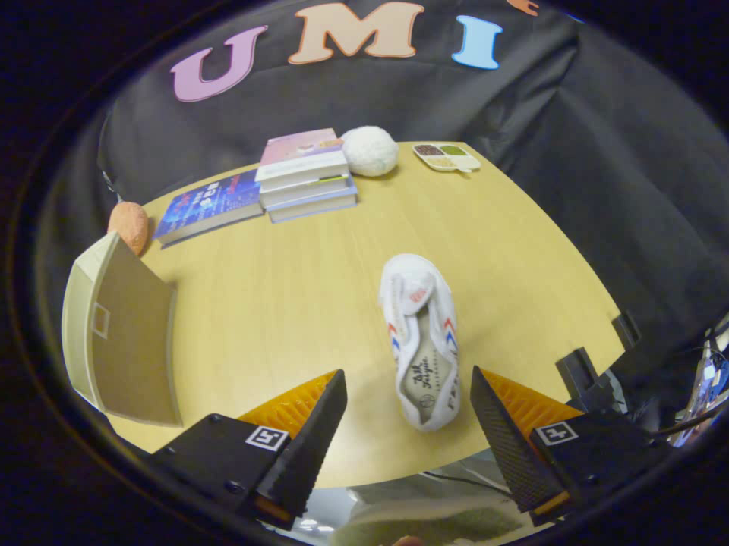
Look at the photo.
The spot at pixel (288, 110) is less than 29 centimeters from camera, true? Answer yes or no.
No
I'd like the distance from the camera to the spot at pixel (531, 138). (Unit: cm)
About 66.8 centimeters
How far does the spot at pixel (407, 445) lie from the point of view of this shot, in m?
About 0.208 meters
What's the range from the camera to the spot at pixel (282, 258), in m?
About 0.392 meters
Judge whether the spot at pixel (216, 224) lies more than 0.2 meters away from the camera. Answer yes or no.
Yes
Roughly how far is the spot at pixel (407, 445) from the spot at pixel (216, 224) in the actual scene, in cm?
About 52.4 centimeters
